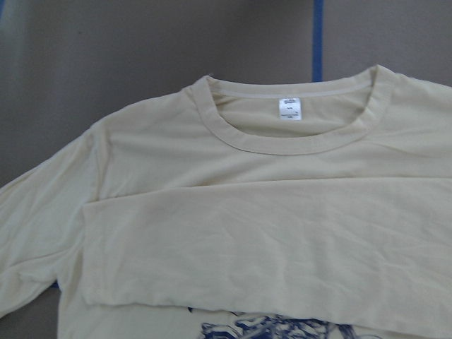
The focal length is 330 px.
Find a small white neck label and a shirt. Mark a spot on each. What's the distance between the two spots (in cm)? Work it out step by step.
Small white neck label: at (289, 105), depth ≈ 32.9 cm
Shirt: at (222, 208), depth ≈ 31.3 cm
Difference in the image plane ≈ 12.3 cm
Depth difference = 32.9 - 31.3 = 1.6 cm
Straight-line distance = sqrt(difference in the image plane^2 + depth difference^2) = sqrt(12.3^2 + 1.6^2) = 12.4 cm
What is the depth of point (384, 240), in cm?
28.7
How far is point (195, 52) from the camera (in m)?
0.360
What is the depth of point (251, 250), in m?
0.301
